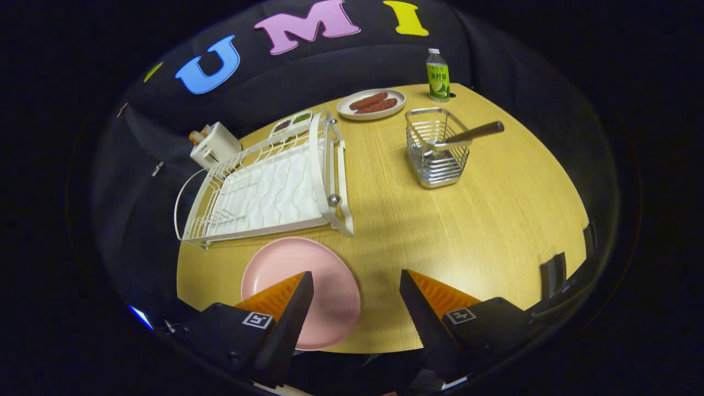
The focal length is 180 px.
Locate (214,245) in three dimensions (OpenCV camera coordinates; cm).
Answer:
(-34.8, 11.1, 32.8)

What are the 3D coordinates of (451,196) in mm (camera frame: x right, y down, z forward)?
(143, -15, 245)

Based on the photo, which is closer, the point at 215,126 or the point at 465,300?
the point at 465,300

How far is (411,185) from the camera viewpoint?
27.7 cm

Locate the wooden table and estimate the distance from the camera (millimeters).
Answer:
(495, 220), 204 millimeters

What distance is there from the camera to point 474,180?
249 mm

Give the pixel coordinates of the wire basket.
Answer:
[437,148]

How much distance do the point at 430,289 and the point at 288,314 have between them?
93mm

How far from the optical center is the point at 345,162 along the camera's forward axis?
349 mm

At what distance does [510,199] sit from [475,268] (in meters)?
0.14

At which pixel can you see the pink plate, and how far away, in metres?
[324, 275], 0.225 metres

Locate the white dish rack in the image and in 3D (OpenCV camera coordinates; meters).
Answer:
[264,192], at (-0.197, -0.031, 0.351)

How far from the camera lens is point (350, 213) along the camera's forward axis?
10.83 inches

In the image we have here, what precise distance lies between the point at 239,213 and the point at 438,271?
40.2 centimetres

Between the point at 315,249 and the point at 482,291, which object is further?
the point at 315,249

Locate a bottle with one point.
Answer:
(438, 76)

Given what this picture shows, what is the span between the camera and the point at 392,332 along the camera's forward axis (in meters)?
0.16

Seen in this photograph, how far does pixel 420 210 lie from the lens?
249 millimetres

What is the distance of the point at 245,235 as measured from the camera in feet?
0.85

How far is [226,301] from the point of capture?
24.0 cm

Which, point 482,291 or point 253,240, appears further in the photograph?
point 253,240

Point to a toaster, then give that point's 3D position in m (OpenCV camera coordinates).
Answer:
[214, 146], at (-0.415, -0.198, 0.374)

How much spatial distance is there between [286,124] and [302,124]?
0.08m
